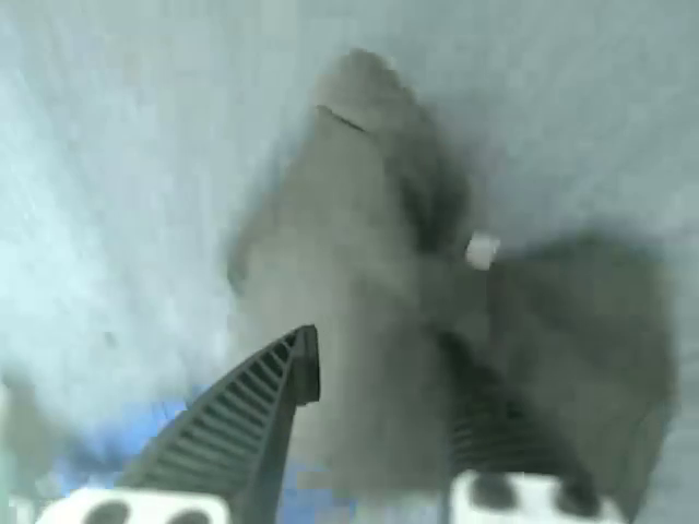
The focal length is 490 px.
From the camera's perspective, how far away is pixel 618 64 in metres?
0.235

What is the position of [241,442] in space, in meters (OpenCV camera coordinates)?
(-0.019, 0.032, 0.089)

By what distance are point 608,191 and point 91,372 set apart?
274 mm

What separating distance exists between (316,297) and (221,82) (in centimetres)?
12.0

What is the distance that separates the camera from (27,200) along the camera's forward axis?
0.855ft

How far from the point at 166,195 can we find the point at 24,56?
4.33 inches

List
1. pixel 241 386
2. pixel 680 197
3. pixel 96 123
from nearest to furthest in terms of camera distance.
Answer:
pixel 241 386 < pixel 680 197 < pixel 96 123

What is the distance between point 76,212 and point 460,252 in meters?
0.198

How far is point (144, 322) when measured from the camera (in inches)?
10.03

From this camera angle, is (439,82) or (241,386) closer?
(241,386)

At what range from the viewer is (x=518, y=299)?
239 millimetres

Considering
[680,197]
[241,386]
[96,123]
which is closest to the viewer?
[241,386]

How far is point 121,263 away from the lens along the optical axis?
0.839 feet

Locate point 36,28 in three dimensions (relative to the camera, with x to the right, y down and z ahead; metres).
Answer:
(-0.166, -0.125, 0.262)

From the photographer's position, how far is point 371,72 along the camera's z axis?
24.5cm

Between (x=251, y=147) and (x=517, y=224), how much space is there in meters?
0.137

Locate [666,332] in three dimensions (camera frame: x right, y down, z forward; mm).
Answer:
(151, 33, 234)

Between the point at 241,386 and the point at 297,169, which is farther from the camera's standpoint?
the point at 297,169

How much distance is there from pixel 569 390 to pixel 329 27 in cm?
21.3

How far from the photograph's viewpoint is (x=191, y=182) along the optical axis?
9.94 inches

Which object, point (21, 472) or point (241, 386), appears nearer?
point (241, 386)

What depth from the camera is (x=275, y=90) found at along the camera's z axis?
9.81 inches

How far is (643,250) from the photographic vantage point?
234 millimetres
